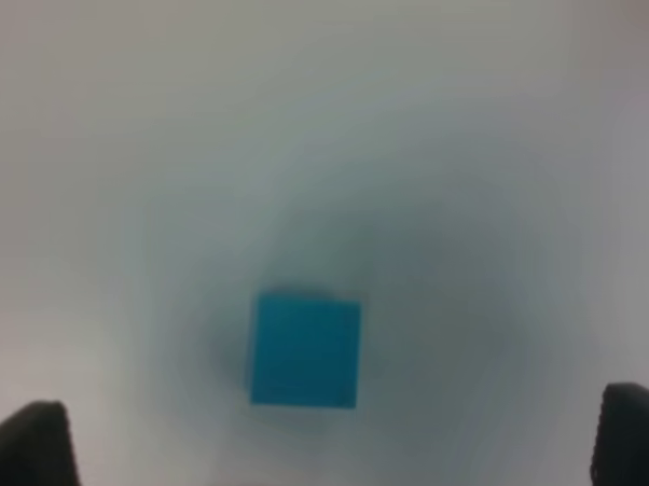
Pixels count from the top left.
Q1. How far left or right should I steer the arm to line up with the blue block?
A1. Left: 3 mm

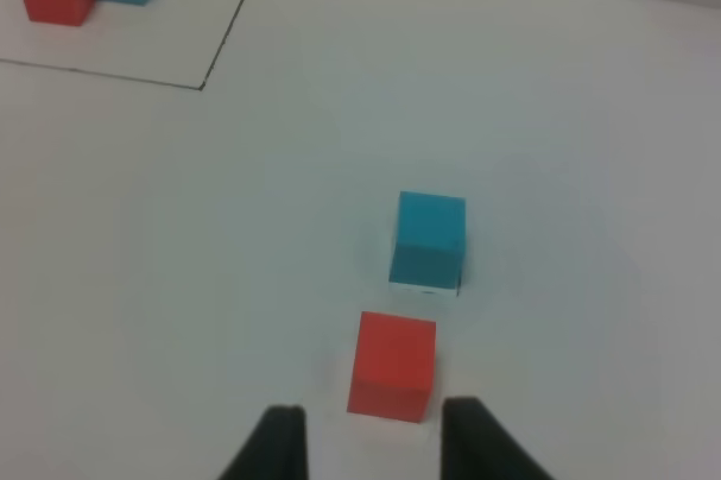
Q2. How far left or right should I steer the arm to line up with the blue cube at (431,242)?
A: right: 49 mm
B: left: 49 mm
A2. A

